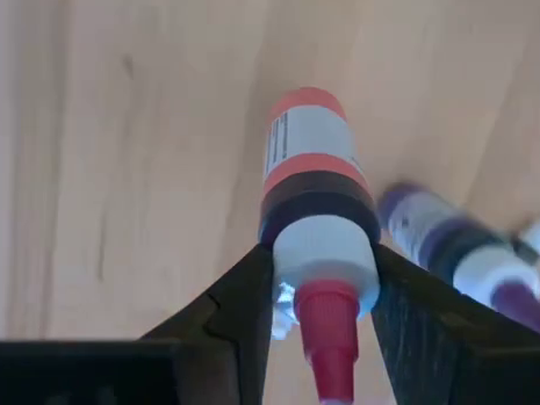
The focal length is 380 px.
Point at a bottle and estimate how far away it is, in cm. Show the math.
Pixel: (321, 230)
Edge pixels: (261, 244), (370, 246)
Apparent size = √((370 − 261)² + (246 − 244)²) = 109 px
Real size ≈ 2.7 cm
Depth = focal length × real size / apparent size = 380 × 2.7 / 109 = 9.4 cm
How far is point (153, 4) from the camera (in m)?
0.183
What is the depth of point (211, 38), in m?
0.190
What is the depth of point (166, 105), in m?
0.198
